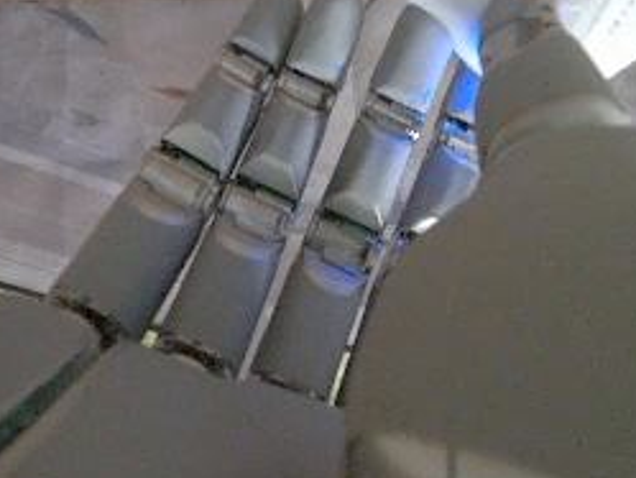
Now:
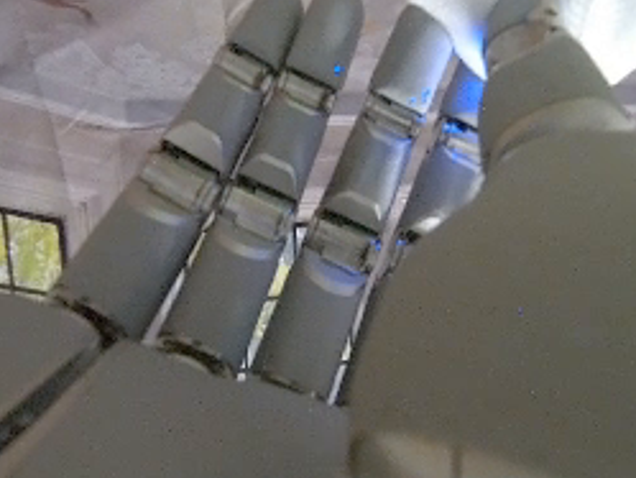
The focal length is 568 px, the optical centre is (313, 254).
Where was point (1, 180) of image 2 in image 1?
hidden
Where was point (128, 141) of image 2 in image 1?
hidden
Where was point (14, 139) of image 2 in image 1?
hidden
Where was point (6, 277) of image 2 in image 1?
hidden
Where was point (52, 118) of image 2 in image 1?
hidden
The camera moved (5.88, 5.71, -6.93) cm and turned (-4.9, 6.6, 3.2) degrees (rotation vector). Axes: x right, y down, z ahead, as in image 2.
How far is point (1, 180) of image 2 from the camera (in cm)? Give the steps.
Match in image 1: hidden, so can't triangulate
Depth ≈ 54.4 cm
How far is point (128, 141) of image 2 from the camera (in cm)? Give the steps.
Match in image 1: hidden, so can't triangulate
Depth ≈ 55.1 cm
